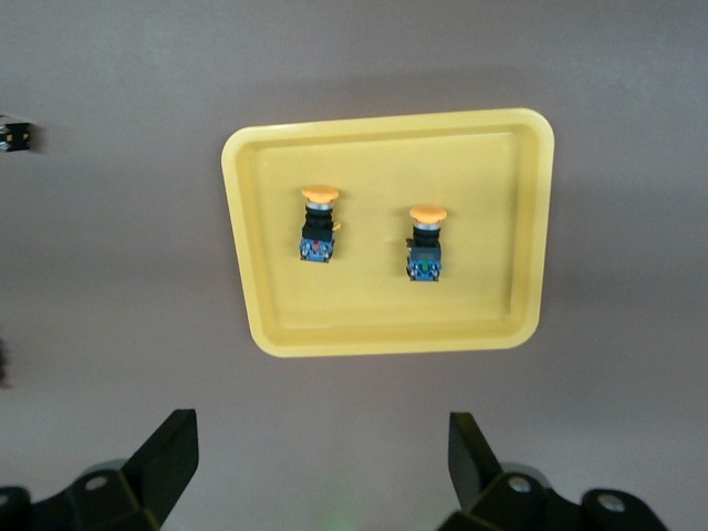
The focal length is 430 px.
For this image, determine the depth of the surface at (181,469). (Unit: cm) 13.6 centimeters.
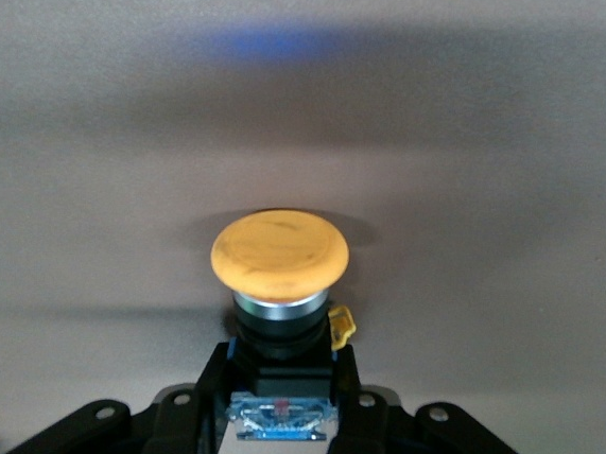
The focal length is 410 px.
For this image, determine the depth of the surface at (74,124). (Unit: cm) 11.9 centimeters.
